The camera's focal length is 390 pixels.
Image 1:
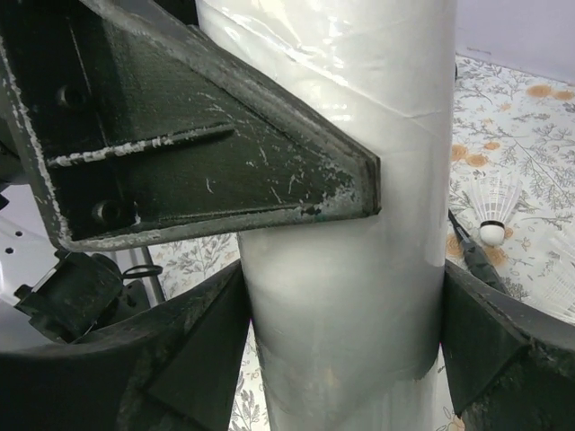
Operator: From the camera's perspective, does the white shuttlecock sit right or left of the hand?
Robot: right
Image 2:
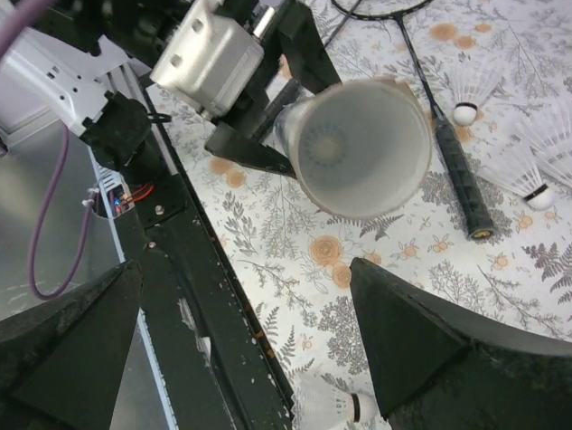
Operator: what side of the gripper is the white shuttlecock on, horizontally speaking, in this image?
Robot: right
